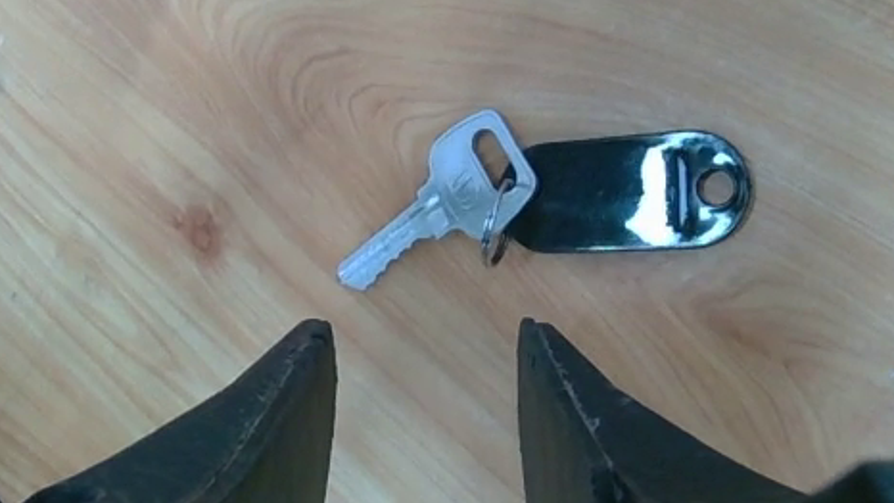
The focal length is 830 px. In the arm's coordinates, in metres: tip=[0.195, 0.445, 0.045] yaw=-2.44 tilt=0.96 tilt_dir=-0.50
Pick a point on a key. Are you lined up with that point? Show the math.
Key: pixel (444, 202)
Going straight down, the gripper lands at: (465, 324)
Gap right in the image ≈ -0.004 m
Gap up in the image ≈ 0.025 m
Image right, in the arm's axes = (cos(yaw), sin(yaw)) = (cos(-2.44), sin(-2.44)) = (-0.764, -0.645)
Image up, in the arm's axes = (-sin(yaw), cos(yaw)) = (0.645, -0.764)
Move = gap right × image right + gap up × image up = -0.004 × (-0.764, -0.645) + 0.025 × (0.645, -0.764) = (0.019, -0.017) m
Goal = tip + move = (0.195, 0.445) + (0.019, -0.017) = (0.214, 0.428) m
Length of the move = √(0.019² + (-0.017)²) = 0.025 m
Lined up (within 0.02 m)? 0.025 ≥ 0.02, so no
